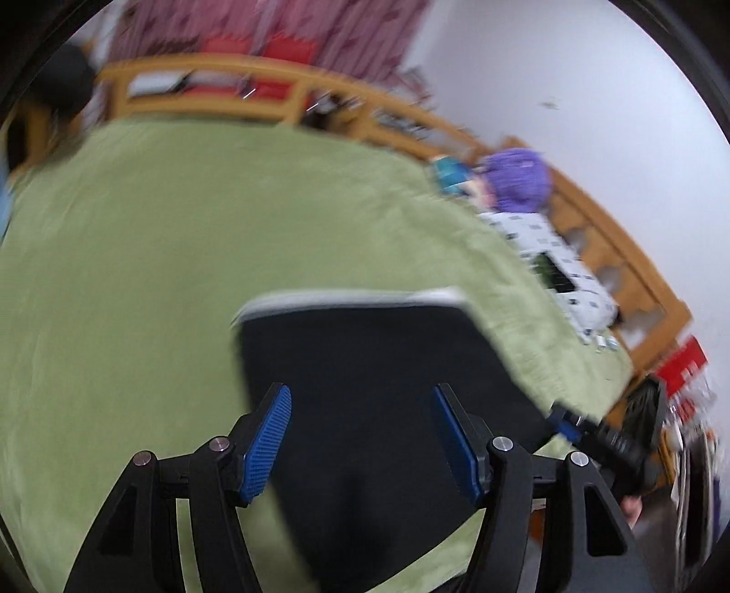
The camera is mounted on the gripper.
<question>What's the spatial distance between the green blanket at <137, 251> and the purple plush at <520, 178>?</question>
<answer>55.3 inches.</answer>
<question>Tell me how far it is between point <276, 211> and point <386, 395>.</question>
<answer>15.4 inches.</answer>
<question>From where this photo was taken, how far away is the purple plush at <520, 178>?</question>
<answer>40.8 inches.</answer>
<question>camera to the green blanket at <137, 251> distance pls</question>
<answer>12.2 inches.</answer>
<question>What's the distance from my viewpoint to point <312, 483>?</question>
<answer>7.7 inches.</answer>
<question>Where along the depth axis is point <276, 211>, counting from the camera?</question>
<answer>19.1 inches.</answer>
